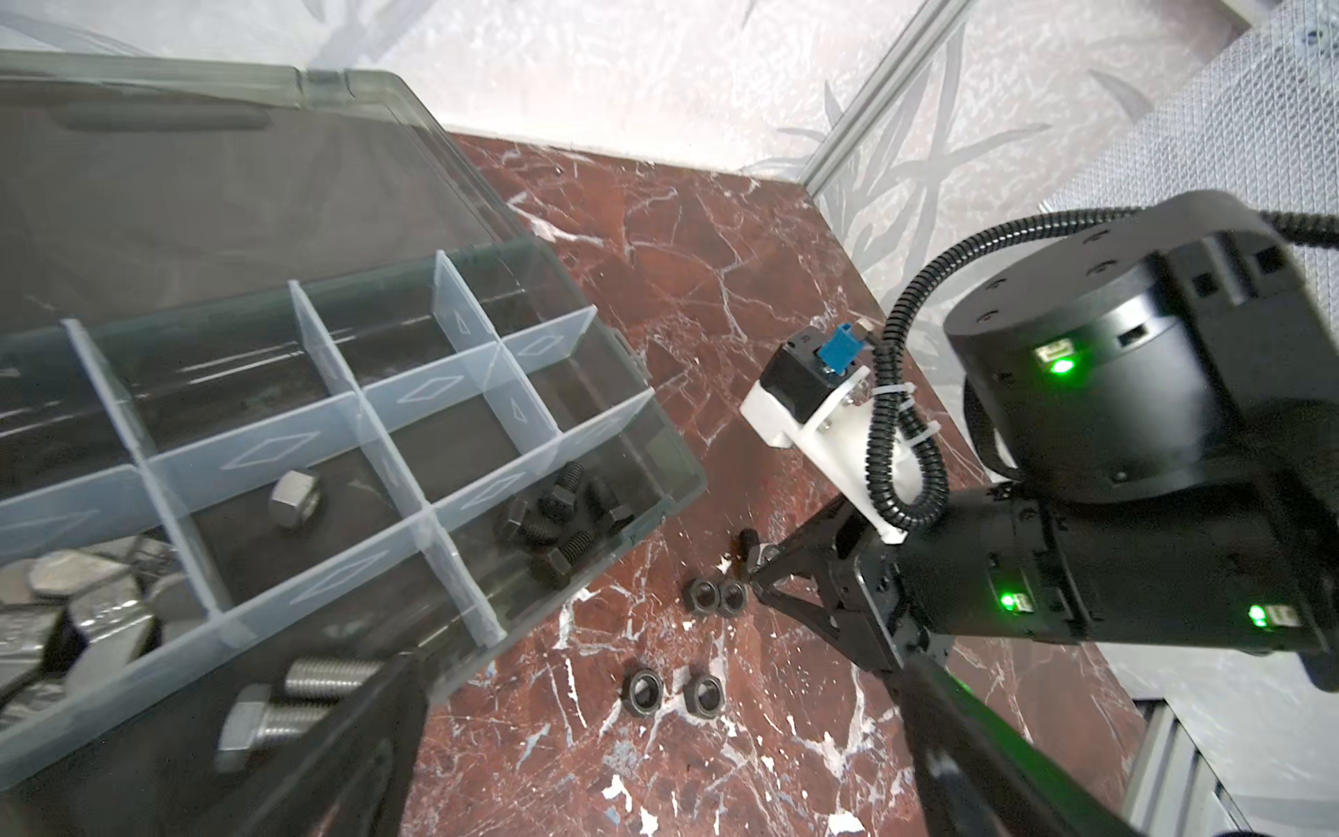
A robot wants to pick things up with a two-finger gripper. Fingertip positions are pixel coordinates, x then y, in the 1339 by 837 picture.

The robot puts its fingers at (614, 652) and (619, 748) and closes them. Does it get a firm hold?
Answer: No

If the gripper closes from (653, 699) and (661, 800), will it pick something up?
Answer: No

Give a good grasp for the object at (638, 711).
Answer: [[636, 650], [643, 744]]

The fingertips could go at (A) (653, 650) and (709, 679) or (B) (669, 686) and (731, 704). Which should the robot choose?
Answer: B

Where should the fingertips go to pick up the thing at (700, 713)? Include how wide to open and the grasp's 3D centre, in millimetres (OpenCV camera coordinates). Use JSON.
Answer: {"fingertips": [[697, 655], [706, 746]], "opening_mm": 44, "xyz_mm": [20, 157, 279]}

